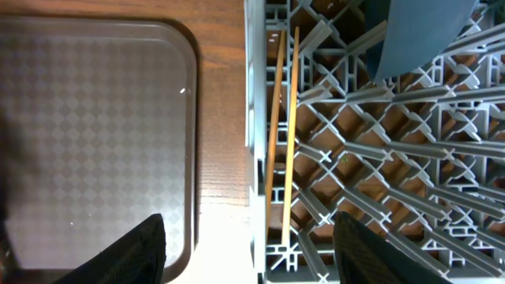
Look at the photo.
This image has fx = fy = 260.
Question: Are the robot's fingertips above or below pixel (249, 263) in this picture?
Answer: Above.

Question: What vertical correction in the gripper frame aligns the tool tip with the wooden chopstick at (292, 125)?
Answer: 28 mm down.

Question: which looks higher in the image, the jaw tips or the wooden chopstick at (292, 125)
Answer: The wooden chopstick at (292, 125).

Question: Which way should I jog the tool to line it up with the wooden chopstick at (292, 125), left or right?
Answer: Right.

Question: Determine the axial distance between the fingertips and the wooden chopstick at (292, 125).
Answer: 187 mm.

